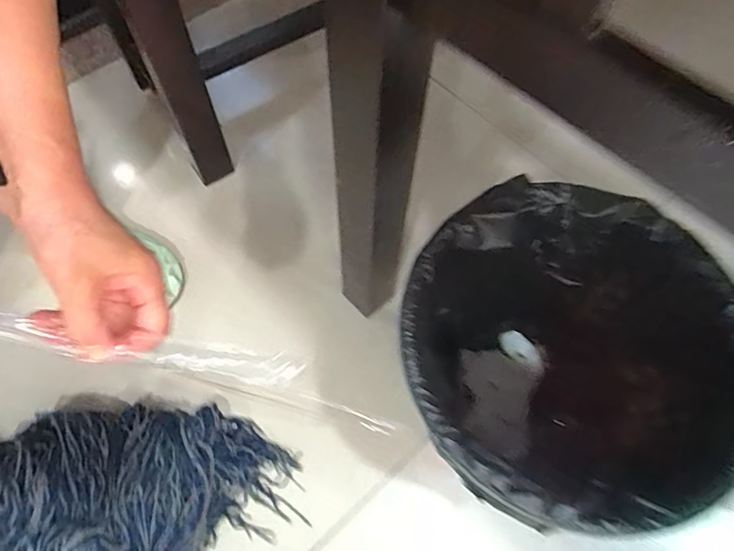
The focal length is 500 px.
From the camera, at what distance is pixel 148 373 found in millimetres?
625

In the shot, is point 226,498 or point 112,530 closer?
point 112,530

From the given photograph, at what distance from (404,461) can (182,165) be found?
0.54 metres

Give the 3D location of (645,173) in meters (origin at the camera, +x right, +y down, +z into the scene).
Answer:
(0.123, -0.045, 0.223)

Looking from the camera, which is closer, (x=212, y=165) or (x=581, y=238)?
(x=581, y=238)

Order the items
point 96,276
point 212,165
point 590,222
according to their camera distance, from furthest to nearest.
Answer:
point 212,165 → point 590,222 → point 96,276

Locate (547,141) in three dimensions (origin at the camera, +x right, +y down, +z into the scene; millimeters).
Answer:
(275, -204, 768)

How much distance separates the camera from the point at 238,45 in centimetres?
80.1

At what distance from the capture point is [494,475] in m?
0.32

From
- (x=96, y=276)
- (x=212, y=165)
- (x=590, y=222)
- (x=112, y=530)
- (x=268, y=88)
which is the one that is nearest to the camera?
(x=96, y=276)

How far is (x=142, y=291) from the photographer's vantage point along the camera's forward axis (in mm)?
311

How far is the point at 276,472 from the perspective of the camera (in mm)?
575

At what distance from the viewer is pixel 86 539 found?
0.48 metres

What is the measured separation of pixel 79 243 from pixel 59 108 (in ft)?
0.26

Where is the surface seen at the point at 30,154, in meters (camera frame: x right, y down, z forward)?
(-0.190, -0.068, 0.279)

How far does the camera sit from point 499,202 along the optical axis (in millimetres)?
414

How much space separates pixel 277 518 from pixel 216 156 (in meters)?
0.48

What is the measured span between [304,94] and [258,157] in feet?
0.43

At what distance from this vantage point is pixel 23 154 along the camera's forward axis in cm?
27.9

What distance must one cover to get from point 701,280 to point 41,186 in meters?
0.47

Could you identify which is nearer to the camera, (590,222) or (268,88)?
(590,222)

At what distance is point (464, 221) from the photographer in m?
0.41

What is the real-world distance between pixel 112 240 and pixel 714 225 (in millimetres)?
313
